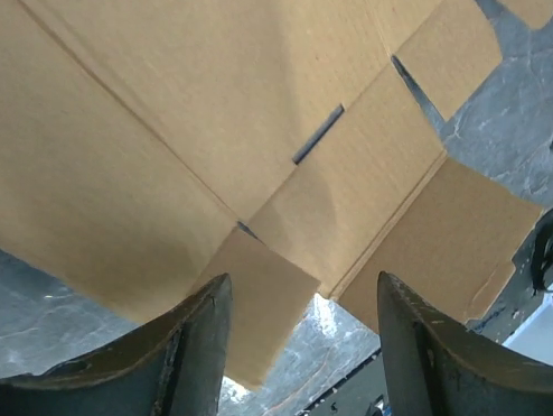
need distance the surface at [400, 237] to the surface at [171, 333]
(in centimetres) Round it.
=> 13 cm
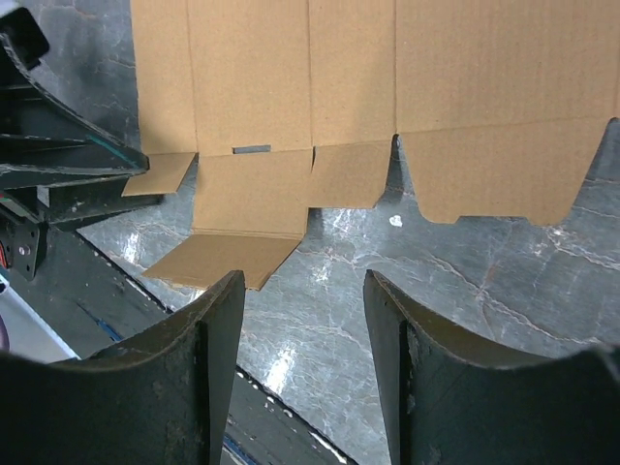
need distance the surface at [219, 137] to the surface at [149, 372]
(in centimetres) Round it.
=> 21 cm
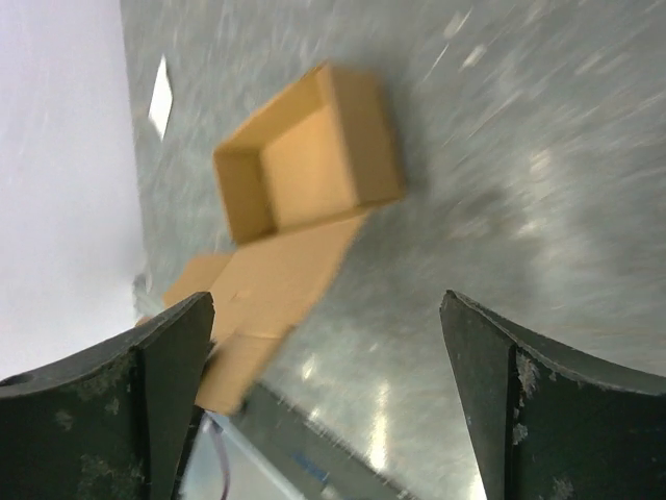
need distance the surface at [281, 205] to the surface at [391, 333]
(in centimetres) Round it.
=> 17 cm
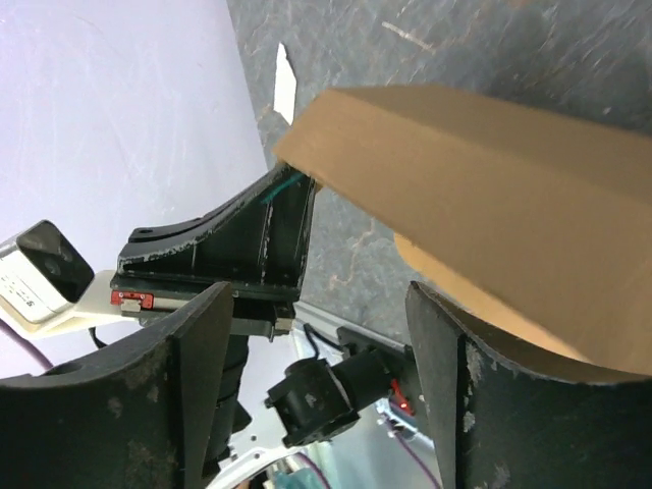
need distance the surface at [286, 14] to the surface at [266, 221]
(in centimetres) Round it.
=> 37 cm
